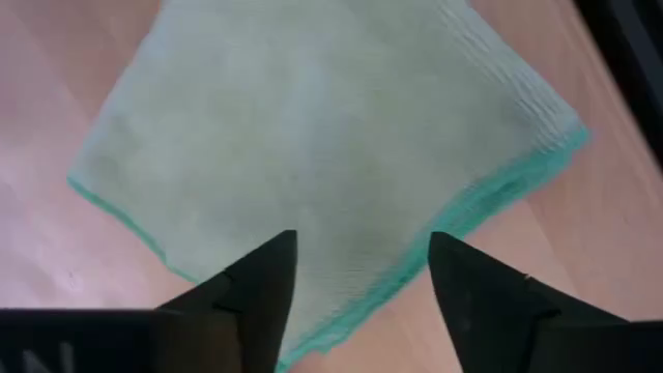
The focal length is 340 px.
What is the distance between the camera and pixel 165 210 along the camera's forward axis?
21.0 centimetres

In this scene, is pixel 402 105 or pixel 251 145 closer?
pixel 402 105

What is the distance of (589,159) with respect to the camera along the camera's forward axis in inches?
5.73

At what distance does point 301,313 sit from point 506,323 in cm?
15.3

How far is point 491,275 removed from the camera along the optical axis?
0.246 feet

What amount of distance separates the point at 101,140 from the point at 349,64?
0.164 metres

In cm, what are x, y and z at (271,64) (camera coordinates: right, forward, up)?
(-3.2, 17.0, 6.3)

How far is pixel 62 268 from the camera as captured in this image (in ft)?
0.807

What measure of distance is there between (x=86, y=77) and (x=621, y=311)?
31.5 centimetres

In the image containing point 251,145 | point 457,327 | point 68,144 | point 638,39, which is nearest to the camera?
point 457,327

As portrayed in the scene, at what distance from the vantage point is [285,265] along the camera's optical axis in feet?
0.278

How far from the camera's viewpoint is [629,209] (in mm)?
146

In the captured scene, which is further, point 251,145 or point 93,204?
point 93,204

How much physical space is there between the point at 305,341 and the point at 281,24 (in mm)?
181

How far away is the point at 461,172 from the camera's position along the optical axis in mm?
160

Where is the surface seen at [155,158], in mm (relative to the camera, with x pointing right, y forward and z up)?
(-108, 202, 19)

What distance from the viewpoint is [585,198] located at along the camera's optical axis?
0.491 ft
